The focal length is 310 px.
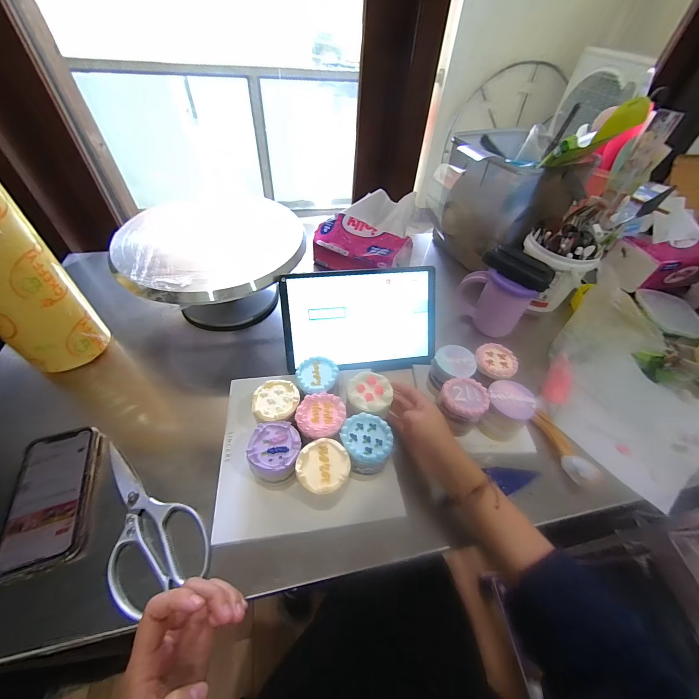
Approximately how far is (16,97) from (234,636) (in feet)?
4.334

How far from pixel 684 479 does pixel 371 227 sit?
60.6cm

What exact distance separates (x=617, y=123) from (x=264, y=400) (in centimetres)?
62.4

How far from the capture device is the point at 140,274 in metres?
0.427

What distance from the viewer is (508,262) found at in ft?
1.630

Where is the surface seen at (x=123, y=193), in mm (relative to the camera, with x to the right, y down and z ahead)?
(-676, -467, 916)

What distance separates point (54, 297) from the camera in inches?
15.94

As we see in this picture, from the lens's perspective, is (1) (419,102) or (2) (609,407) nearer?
(2) (609,407)

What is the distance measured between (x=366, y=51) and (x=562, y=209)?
1.701ft

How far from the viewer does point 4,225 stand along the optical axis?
0.340 m

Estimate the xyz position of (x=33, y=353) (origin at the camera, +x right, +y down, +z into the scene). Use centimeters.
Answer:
(-44.1, 0.5, 42.8)

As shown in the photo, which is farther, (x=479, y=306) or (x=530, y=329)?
(x=530, y=329)

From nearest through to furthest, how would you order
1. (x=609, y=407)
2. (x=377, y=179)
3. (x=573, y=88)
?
(x=609, y=407)
(x=377, y=179)
(x=573, y=88)

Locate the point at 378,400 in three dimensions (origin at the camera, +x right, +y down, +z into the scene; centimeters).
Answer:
(3.6, 6.3, 38.0)

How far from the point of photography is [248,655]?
80.1cm

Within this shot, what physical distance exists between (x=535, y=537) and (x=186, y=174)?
8.240 feet

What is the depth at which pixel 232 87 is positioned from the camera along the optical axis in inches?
67.97

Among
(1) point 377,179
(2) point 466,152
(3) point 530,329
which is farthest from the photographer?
(1) point 377,179

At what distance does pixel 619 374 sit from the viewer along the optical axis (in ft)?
1.573

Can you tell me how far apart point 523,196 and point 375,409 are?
50.5cm

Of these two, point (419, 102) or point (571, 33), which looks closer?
point (419, 102)

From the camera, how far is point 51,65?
67.8cm

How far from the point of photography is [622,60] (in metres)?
1.475
